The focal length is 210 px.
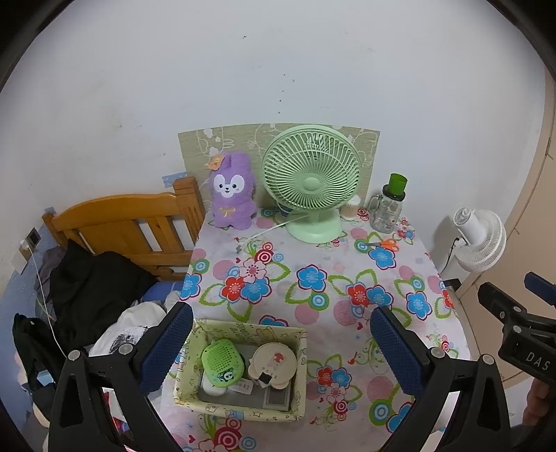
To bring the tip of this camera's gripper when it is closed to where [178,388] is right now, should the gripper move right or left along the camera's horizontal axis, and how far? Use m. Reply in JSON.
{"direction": "left", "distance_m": 0.158}

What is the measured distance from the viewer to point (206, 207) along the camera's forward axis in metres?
0.711

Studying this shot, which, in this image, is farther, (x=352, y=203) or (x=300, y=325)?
(x=352, y=203)

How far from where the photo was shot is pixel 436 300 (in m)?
0.442

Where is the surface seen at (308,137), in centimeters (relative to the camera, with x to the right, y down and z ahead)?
(5.3, -19.7, 36.5)

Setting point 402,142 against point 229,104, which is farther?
point 402,142

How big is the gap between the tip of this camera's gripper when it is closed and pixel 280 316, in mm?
336

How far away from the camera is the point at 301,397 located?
24.7 centimetres

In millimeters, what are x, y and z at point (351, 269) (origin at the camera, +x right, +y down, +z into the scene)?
(185, 69, 531)

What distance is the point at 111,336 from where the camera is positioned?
1.596ft

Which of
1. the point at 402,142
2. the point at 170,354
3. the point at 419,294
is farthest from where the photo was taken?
the point at 402,142

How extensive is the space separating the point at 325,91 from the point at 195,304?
633 mm

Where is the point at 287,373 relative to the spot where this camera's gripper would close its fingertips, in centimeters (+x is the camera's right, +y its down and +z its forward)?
(1.2, 17.6, 16.8)

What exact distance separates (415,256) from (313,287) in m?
0.340

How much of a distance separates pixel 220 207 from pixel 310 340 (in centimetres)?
42.7

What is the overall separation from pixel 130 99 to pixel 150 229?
1.585 ft

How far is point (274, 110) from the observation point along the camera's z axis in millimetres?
494

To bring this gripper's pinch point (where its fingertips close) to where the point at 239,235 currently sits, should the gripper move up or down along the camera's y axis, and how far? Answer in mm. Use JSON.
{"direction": "up", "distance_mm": 55}

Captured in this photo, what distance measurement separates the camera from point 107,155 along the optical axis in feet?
1.680

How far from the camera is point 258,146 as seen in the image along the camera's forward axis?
569 mm

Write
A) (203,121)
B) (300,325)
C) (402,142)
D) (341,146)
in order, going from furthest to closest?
(402,142) → (203,121) → (300,325) → (341,146)

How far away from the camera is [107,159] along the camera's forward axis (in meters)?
0.521

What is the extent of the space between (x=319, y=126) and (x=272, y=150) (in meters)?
0.105

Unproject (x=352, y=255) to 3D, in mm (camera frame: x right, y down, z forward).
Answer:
(199, 34, 567)

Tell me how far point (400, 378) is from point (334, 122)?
61.3 cm

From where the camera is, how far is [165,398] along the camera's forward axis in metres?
0.295
